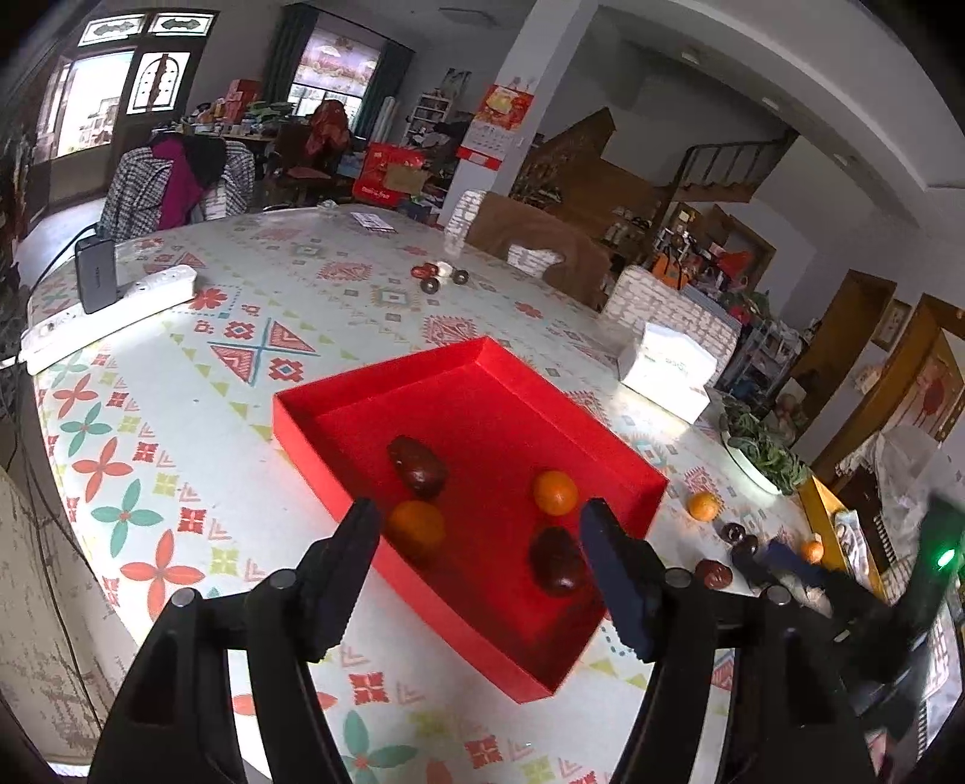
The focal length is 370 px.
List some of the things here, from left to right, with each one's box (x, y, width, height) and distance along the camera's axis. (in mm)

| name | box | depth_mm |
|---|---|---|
| red box | [273, 338, 394, 365] | 325 |
| orange fruit | [385, 500, 60, 62] | 188 |
| dark brown fruit | [388, 435, 60, 65] | 225 |
| red wall calendar | [457, 84, 77, 86] | 2105 |
| dark brown fruit | [528, 526, 59, 71] | 203 |
| orange fruit | [533, 470, 46, 46] | 251 |
| white tissue box | [618, 324, 98, 100] | 480 |
| orange fruit | [687, 491, 34, 31] | 316 |
| green leafy vegetable | [720, 397, 91, 98] | 423 |
| dark brown fruit | [721, 522, 26, 23] | 308 |

